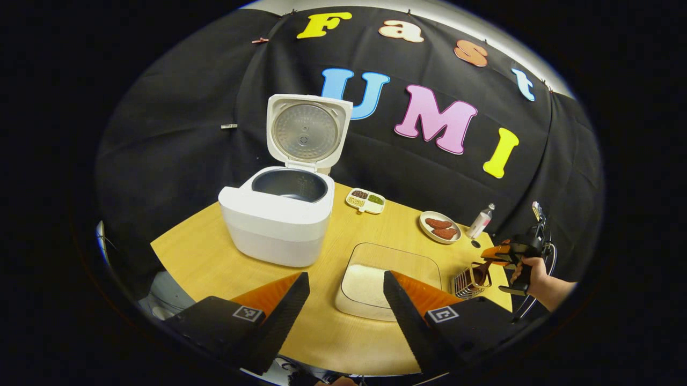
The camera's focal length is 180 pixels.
Operator: Which is the more distant of the surface at (371, 250) and the surface at (226, 94)?
Robot: the surface at (226, 94)
Operator: Report the point-to-point distance between the rice cooker located at (278, 215) and the table located at (204, 257).
Robot: 28.3 cm
Operator: Can you tell how far the table located at (204, 257) is from the camera?
Robot: 29.5 cm
Operator: Give me the range from the camera to the rice cooker located at (278, 215).
Robot: 26.3 cm
Operator: What's the camera depth reading for the surface at (283, 119)?
Robot: 41.4 cm
Operator: Tell me the distance from the camera to the surface at (255, 269).
Robot: 32.9 cm
